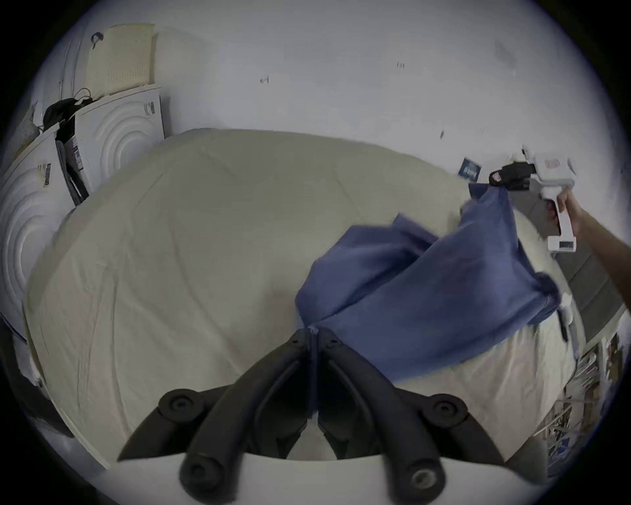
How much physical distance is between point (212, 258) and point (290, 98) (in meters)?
0.91

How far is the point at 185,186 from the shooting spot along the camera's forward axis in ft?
1.02

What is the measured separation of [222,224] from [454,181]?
0.95 meters

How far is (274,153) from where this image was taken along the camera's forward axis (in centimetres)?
48.1

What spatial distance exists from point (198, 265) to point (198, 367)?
11.8 cm

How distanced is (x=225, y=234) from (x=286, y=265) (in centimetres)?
9.9

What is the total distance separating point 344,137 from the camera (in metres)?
0.84

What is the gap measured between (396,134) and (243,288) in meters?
1.03

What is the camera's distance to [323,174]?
402 mm

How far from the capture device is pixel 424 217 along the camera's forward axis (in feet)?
1.12

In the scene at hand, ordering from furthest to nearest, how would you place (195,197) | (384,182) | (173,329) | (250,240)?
(384,182) → (195,197) → (250,240) → (173,329)

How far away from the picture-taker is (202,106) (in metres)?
0.70

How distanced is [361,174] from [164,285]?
0.47m

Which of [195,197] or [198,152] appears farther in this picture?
[198,152]

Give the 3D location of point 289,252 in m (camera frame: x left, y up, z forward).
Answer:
(0.033, 0.000, 0.227)

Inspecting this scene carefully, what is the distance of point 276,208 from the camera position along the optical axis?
0.28 metres

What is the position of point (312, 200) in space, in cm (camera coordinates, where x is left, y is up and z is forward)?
(0.7, 9.0, 31.2)

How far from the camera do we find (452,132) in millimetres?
719

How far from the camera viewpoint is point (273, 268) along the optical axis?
20.8 centimetres

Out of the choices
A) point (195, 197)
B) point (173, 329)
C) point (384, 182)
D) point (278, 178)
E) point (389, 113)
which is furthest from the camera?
point (389, 113)

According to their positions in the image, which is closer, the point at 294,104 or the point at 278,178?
the point at 278,178

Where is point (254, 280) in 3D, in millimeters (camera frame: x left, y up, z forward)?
(67, -30, 195)

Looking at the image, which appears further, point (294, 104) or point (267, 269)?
point (294, 104)
